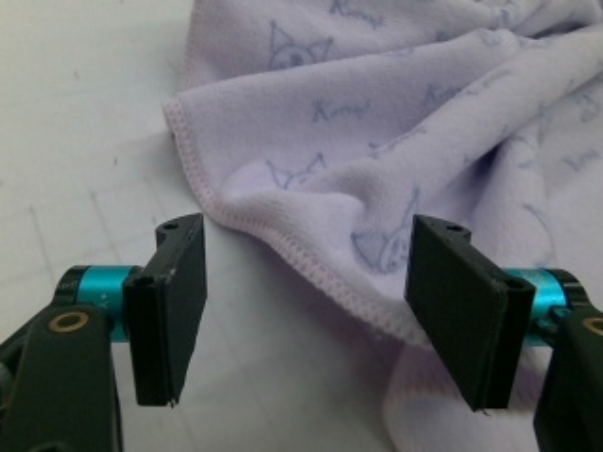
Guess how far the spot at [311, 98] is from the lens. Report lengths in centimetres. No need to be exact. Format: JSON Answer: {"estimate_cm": 16}
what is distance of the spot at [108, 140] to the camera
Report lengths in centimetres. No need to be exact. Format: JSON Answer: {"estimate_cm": 16}
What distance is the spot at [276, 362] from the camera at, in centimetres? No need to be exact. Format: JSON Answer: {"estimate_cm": 12}
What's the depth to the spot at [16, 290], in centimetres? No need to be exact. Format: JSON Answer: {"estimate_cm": 11}
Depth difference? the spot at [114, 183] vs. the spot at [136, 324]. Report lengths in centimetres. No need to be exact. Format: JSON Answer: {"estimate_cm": 8}
